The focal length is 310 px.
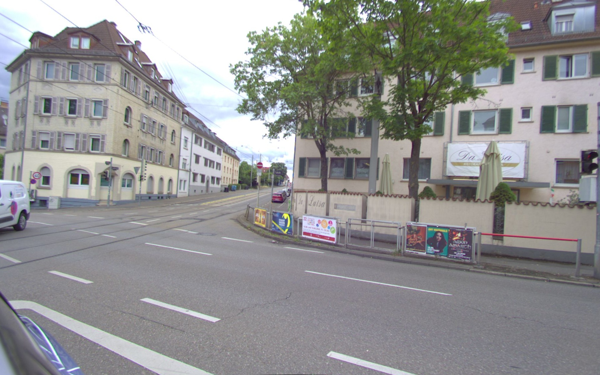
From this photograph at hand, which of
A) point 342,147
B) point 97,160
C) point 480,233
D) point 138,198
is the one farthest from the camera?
point 138,198

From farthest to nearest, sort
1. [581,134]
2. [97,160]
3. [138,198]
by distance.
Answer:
[138,198], [97,160], [581,134]

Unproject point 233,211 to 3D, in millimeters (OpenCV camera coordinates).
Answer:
(-5631, 2212, 28573)

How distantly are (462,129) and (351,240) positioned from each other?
11.7 metres

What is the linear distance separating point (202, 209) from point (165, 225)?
1284 cm

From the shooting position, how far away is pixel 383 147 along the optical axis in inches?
852

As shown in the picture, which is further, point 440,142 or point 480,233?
point 440,142

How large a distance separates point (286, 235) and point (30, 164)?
90.5 ft

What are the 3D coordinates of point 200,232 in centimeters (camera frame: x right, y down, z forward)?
(-417, 197, 1366)

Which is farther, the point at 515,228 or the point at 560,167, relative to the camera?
the point at 560,167

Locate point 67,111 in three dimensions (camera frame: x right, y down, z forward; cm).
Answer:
(-2060, -663, 2821)

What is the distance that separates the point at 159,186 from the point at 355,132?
85.7 feet

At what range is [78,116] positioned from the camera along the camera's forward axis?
2799 centimetres

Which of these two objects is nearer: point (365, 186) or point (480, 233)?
point (480, 233)

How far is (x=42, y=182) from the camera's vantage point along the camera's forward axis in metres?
28.2

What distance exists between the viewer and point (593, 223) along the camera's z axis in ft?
28.5

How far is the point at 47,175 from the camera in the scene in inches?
1111

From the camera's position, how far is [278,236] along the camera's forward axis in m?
13.8

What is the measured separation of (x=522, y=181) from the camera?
665 inches

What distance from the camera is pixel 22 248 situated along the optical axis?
834 centimetres

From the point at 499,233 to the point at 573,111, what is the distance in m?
12.5

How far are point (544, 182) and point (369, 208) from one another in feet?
34.9

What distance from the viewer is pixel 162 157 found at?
37.9m
